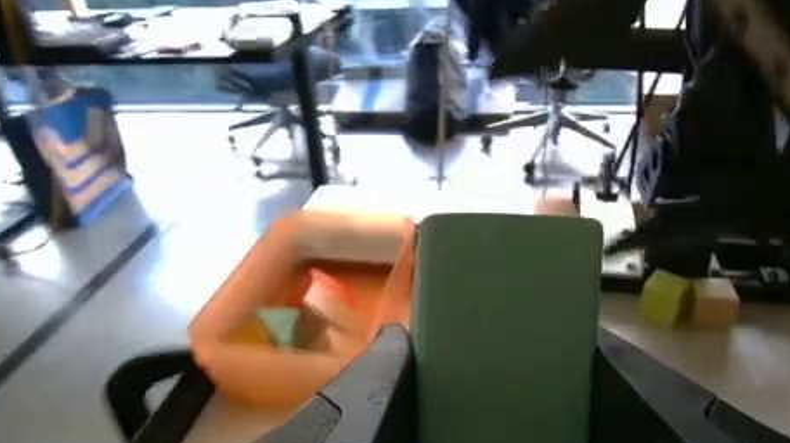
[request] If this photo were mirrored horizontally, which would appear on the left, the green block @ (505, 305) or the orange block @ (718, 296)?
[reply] the orange block
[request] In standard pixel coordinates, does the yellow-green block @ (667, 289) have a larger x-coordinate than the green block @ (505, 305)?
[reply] yes
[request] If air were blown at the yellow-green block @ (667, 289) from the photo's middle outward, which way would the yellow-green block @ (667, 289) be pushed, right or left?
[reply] right
